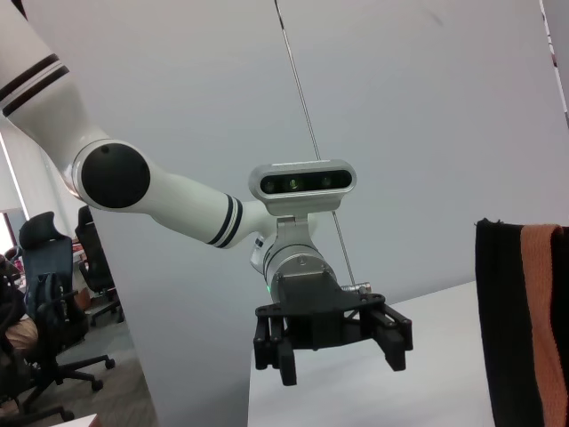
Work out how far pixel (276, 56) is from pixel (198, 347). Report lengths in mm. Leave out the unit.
504
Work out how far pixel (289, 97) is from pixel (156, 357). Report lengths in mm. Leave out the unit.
494
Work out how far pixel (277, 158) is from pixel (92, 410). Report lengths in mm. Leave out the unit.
2112
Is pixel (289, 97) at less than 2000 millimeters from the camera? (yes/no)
Yes.
